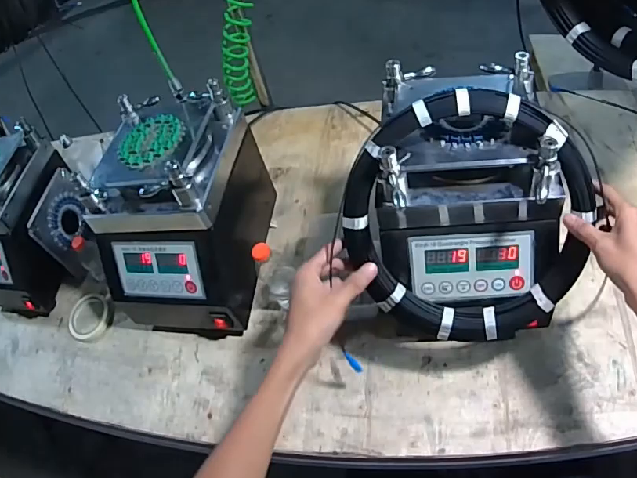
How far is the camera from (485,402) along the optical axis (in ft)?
1.967

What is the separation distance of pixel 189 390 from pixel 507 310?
50.1cm

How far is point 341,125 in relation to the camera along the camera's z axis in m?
1.017

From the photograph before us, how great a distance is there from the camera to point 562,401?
0.567m

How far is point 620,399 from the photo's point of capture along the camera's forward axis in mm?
537

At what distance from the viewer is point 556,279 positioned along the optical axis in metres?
0.527

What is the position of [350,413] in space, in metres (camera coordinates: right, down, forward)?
(0.037, 0.244, 0.646)

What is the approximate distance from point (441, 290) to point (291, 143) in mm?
554

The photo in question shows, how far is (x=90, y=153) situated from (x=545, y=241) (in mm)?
954

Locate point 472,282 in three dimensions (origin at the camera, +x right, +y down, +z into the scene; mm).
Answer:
(188, 55, 572)

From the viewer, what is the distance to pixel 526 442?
21.61 inches

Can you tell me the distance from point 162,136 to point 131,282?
0.743ft

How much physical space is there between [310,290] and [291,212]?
386 mm

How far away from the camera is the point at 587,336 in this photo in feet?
1.987

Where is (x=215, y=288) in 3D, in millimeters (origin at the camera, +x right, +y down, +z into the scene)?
(-148, 71, 674)

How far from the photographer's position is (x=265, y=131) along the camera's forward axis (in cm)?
106.1

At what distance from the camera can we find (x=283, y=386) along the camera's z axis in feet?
1.608
